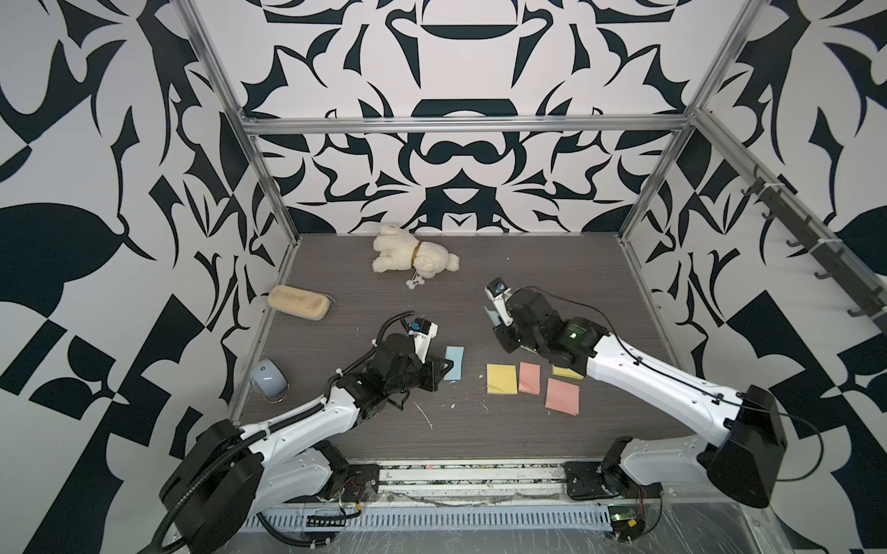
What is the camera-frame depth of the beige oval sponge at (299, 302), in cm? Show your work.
Physical span ≈ 19.2 cm
Edge pixels: (268, 293), (330, 310)
Apparent span = √((330 − 268)² + (310 − 293)²) = 64 px
Focal length ≈ 350 px
Depth = focal length × physical span ÷ apparent span = 350 × 19.2 ÷ 64 = 105.0 cm
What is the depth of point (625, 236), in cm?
124.6
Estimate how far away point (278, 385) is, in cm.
82.5
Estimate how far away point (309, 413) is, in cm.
51.1
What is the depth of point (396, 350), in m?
0.634
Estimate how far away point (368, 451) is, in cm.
79.6
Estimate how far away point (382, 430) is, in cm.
82.6
